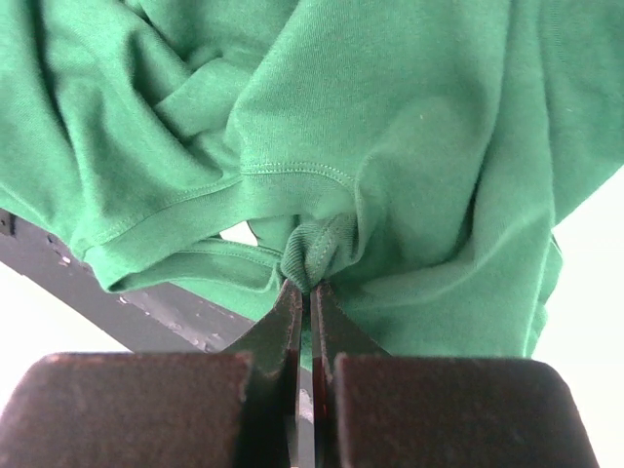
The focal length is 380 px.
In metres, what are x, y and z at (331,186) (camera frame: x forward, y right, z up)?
(0.171, 0.008, 0.023)

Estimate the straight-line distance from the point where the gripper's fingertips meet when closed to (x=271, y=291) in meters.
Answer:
0.091

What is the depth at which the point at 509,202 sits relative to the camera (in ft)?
0.500

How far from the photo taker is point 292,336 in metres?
0.091

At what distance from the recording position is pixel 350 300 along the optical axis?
168 millimetres

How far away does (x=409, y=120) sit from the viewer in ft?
0.512

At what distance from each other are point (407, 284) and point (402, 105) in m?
0.075

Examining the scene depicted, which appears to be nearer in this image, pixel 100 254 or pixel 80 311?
pixel 100 254

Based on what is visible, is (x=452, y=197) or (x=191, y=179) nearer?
(x=452, y=197)

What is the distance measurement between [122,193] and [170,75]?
0.216 feet

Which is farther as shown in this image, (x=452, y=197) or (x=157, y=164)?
(x=157, y=164)

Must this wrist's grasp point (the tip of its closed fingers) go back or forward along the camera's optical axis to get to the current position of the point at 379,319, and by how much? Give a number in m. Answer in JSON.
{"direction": "forward", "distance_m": 0.022}

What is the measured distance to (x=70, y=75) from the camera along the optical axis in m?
0.180

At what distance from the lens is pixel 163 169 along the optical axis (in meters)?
0.202

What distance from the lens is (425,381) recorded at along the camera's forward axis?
33mm

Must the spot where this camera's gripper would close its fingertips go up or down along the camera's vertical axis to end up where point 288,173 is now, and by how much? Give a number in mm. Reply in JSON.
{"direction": "up", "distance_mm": 48}

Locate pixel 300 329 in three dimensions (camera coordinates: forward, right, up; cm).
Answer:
(9.4, -0.3, -2.2)

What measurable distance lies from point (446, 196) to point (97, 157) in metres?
0.169

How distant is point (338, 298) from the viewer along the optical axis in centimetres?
16.7

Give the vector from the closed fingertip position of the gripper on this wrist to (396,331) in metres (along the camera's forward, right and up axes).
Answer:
(0.024, 0.039, -0.023)

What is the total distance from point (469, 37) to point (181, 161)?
0.142m

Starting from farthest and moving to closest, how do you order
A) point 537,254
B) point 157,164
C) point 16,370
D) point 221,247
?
point 16,370
point 221,247
point 157,164
point 537,254

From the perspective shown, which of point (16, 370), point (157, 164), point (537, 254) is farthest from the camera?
point (16, 370)

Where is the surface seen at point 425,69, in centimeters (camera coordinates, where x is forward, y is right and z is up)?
(14.9, 4.4, 6.6)

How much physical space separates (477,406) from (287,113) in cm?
15.0

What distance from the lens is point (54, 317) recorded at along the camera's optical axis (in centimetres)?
39.4
